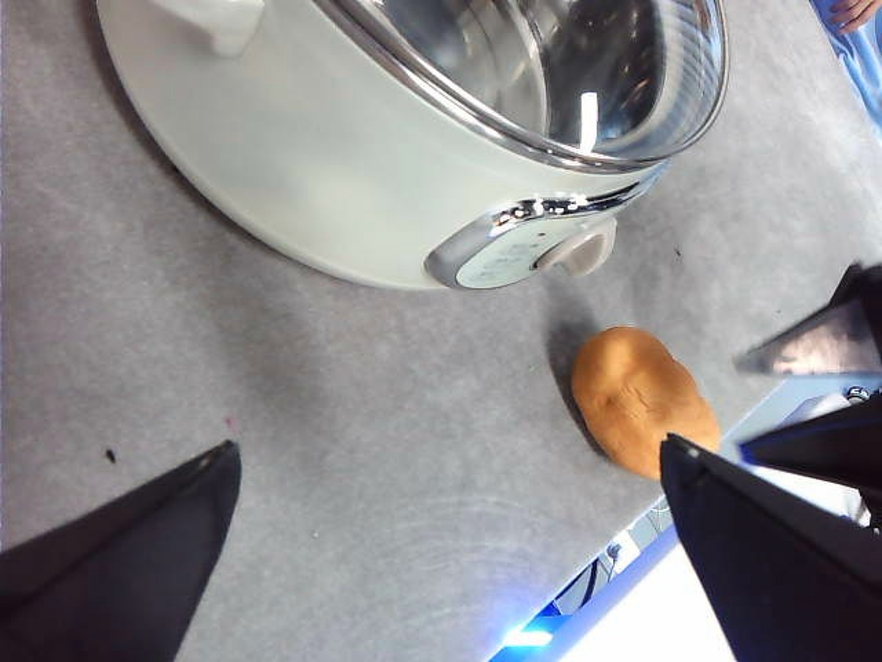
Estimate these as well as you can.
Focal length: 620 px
Query: Trimming the image from the bottom edge upward, which of the lid or the potato stays visible longer?
Result: The lid.
Query: If the image is revealed gradually from the bottom up, which of the potato or the lid appears last?
Result: The lid.
Query: If this photo were flipped horizontally, which side would the potato be on, left or right?
Result: Left.
